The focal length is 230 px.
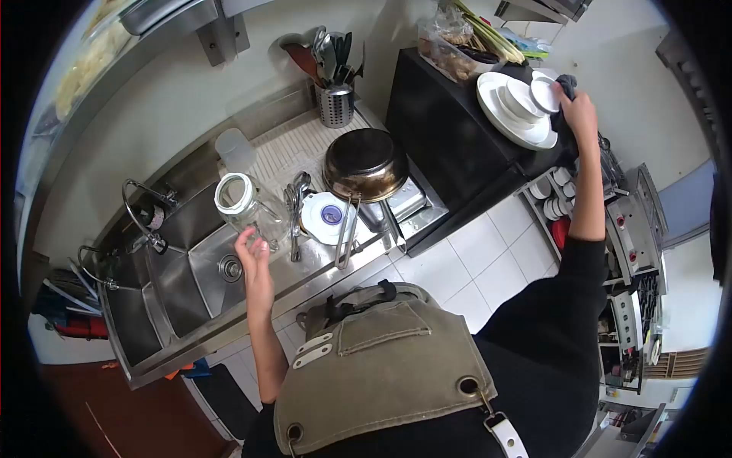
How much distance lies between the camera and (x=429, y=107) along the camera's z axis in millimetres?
710

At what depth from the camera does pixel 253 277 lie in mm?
303

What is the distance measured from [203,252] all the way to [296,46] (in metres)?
0.904

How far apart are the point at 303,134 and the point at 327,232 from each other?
0.370 m

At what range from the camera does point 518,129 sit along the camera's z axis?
0.403 m

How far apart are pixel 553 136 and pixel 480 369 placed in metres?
0.520

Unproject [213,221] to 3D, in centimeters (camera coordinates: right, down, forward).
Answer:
(-65.5, -2.1, 81.1)

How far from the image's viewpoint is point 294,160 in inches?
26.64

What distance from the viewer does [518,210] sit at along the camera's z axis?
5.188 feet

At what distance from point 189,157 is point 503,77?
107.4cm

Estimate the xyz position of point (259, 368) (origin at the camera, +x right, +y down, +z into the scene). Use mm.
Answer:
(-187, 236, 304)

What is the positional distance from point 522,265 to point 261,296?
5.791ft

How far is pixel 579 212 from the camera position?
0.249m

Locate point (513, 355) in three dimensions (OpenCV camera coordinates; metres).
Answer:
(0.161, 0.146, 0.198)

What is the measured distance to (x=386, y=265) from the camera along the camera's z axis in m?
1.428

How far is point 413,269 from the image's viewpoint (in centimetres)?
144.9

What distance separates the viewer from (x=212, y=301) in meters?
0.812

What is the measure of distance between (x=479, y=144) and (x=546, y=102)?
0.386 meters
